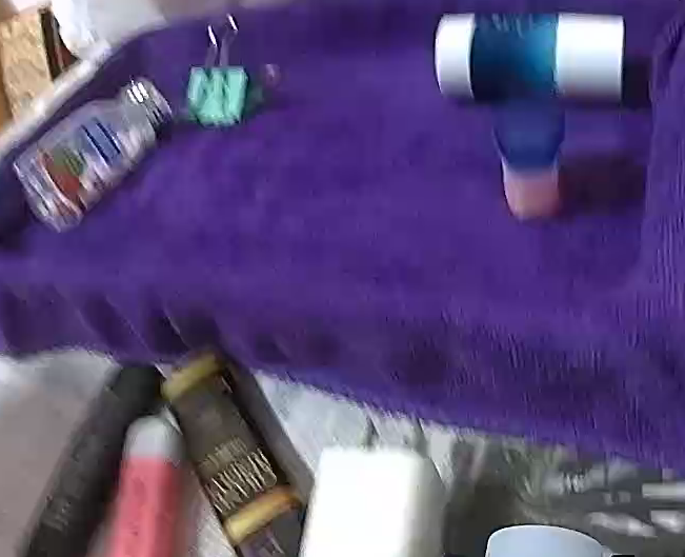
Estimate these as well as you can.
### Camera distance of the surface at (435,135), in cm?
That's 25.4 cm.

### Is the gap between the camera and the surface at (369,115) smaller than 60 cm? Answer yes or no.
yes

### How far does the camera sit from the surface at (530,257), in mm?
Approximately 191 mm.

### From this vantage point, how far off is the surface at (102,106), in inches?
Its depth is about 12.0 in.

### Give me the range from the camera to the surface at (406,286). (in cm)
Approximately 19.8 cm.

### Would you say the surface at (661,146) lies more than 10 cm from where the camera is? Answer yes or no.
yes

